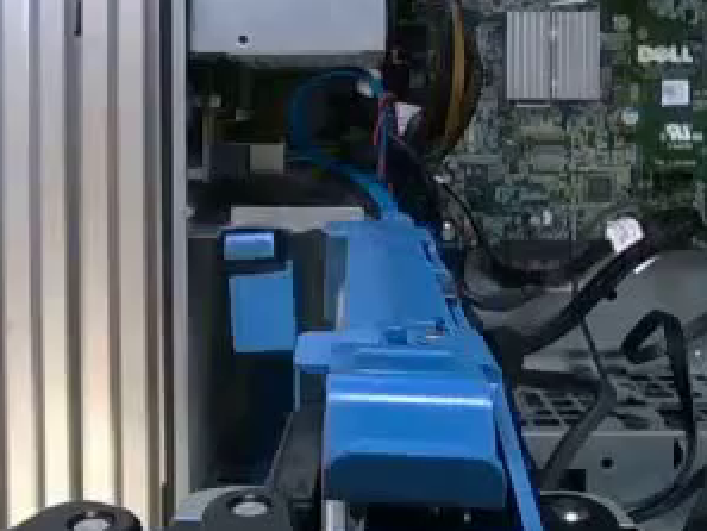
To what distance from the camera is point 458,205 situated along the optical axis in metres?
0.448

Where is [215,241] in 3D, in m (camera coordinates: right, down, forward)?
(-0.047, -0.008, 0.321)

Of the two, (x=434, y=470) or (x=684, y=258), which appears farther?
(x=684, y=258)

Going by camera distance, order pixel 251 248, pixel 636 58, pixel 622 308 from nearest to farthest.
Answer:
pixel 251 248 < pixel 636 58 < pixel 622 308

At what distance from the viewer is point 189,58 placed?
0.298m

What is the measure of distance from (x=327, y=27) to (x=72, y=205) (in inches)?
8.81

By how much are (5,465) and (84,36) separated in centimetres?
22.2

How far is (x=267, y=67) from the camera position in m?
0.343

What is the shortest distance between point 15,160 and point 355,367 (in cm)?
38.0

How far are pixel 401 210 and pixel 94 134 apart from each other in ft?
0.585

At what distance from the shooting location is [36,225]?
468mm

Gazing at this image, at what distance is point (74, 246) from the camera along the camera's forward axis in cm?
47.0

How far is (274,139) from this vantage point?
0.367 m

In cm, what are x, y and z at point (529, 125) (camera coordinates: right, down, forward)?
(8.3, -6.7, 44.3)

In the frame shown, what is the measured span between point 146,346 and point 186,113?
0.699ft

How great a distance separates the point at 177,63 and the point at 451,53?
4.63 inches

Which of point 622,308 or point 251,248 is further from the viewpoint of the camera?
point 622,308

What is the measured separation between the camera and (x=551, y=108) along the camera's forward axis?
442 millimetres

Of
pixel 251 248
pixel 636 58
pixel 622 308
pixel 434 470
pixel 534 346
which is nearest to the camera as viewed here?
pixel 434 470

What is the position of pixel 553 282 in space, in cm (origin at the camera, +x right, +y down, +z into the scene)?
(9.4, 0.7, 45.2)

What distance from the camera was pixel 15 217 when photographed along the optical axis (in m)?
0.467

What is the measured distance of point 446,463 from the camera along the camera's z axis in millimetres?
110

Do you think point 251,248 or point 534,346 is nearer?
point 534,346
